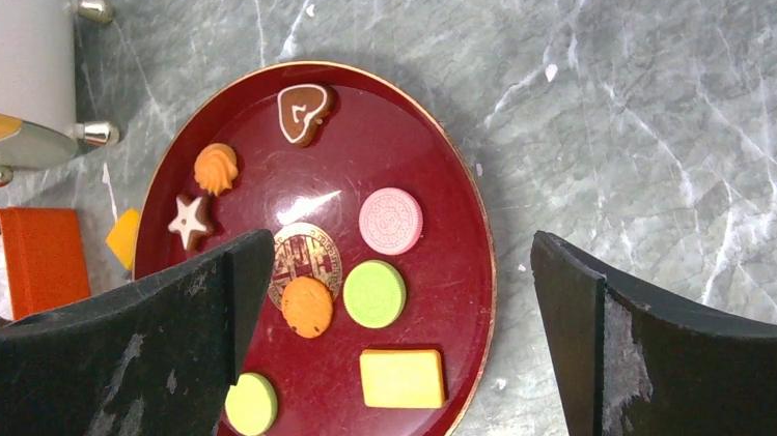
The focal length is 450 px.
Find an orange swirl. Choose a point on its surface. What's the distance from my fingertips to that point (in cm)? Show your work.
Where the fingertips would meet: at (401, 242), depth ≈ 14.9 cm
Orange swirl: at (217, 171), depth ≈ 35.8 cm
Ahead = object depth - fingertip depth = 35.8 - 14.9 = 20.9 cm
Right of the fingertips ≈ -15.5 cm
Down from the fingertips ≈ -3.0 cm
Straight-line distance = √(ahead² + right² + down²) = √(20.9² + (-15.5)² + (-3.0)²) = 26.2 cm
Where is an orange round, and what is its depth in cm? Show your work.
Pixel: (308, 307)
Edge pixels: (307, 277), (307, 338)
Size in pixels = 338 - 277 = 61 px
Physical size ≈ 4.3 cm
Depth = focal length · physical size / size in pixels = 450 · 4.3 / 61 = 31.7 cm
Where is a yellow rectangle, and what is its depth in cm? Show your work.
Pixel: (403, 378)
Edge pixels: (402, 350), (402, 407)
Size in pixels = 407 - 350 = 57 px
Physical size ≈ 3.6 cm
Depth = focal length · physical size / size in pixels = 450 · 3.6 / 57 = 28.4 cm
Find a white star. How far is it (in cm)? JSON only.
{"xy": [186, 224], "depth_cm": 36.5}
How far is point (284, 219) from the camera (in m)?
0.343
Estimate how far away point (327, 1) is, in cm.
34.8
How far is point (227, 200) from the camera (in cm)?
36.7
